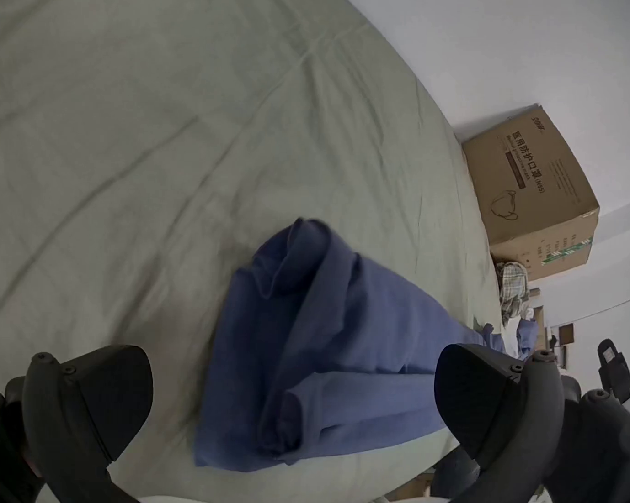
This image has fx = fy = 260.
Comparing point (190, 310) with point (483, 71), the nearer to the camera is point (190, 310).
Comparing point (384, 143) with point (466, 170), the nearer to the camera is point (384, 143).
Comparing point (243, 302) with point (113, 214), the nearer to the camera is point (113, 214).
From the lens, point (508, 153) is about 89.5 cm away.
The distance from point (466, 170) to point (113, 214) is 113.2 cm.
Point (384, 143) and point (483, 71) are 95.5 cm apart.
